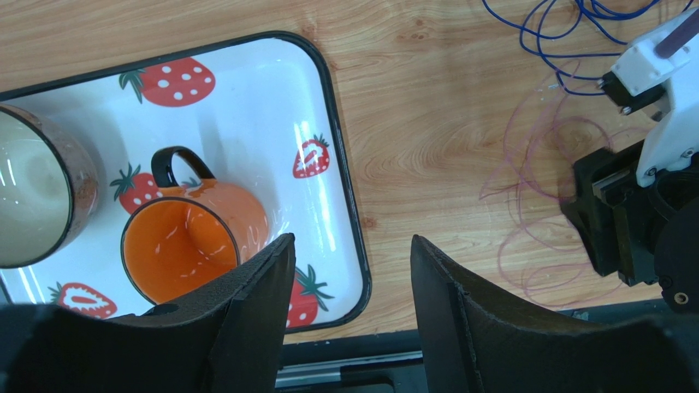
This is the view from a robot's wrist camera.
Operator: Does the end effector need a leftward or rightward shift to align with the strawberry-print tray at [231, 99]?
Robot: left
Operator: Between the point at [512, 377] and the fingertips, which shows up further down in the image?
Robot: In the image, the point at [512, 377] appears further down.
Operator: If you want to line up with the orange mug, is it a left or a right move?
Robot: Should be left.
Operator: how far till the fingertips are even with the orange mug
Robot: I'd say 4.1 inches.
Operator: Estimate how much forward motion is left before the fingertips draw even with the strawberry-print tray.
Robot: Roughly 7.2 inches ahead of the tips.
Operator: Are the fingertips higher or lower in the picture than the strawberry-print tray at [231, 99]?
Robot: The fingertips are lower in the picture.
